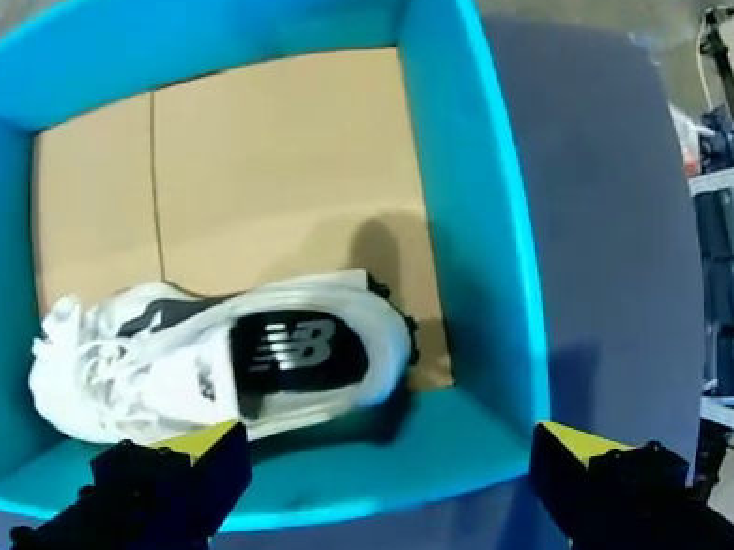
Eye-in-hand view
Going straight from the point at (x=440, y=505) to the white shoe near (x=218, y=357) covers 9.5 inches.
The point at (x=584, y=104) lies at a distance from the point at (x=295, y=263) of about 12.1 inches.
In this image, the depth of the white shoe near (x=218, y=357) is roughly 7.1 inches.
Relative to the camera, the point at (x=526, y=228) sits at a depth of 6.5 inches.
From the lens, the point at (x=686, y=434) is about 12.9 inches away.
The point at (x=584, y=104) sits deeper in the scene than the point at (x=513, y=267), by 5.7 inches.
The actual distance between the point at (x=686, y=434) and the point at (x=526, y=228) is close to 16.1 inches.
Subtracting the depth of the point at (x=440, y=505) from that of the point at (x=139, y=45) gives -3.3 inches.
